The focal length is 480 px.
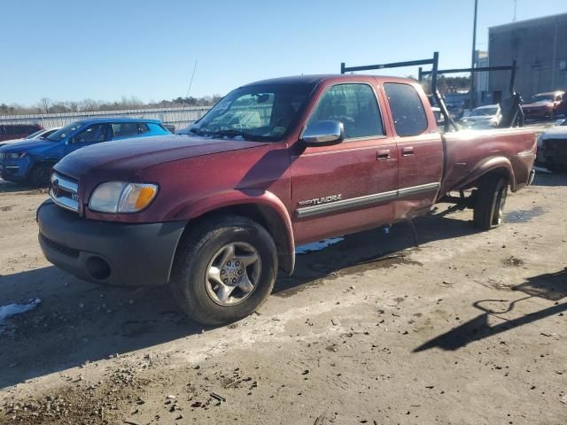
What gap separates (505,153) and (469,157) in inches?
32.2

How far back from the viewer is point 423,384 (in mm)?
3006

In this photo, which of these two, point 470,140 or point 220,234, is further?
point 470,140

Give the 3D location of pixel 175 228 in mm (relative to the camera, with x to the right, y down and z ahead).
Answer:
(-749, 114, 3367)

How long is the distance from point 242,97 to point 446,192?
8.71 feet

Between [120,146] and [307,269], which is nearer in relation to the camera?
[120,146]

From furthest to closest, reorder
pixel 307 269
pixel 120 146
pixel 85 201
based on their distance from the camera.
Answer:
pixel 307 269 → pixel 120 146 → pixel 85 201

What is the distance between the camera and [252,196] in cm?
370

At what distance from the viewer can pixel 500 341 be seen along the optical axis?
353 centimetres

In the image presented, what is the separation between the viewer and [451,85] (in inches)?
3135

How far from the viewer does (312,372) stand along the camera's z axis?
3166 mm

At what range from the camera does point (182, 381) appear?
3.09 m

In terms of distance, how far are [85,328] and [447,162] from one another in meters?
4.07

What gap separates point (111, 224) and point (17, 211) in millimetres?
6537

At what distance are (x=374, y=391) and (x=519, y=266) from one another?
292cm

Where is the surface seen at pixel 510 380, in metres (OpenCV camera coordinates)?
(1.43, 1.06, 3.05)

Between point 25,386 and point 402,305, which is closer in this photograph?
point 25,386

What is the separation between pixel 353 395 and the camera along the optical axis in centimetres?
291

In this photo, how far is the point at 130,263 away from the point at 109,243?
197 millimetres

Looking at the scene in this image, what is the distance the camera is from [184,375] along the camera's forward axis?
124 inches

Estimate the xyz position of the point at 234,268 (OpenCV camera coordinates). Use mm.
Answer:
(-386, 441, 3793)

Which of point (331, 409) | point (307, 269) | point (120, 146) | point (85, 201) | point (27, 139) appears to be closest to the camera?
point (331, 409)

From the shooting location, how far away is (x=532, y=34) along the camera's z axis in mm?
49844
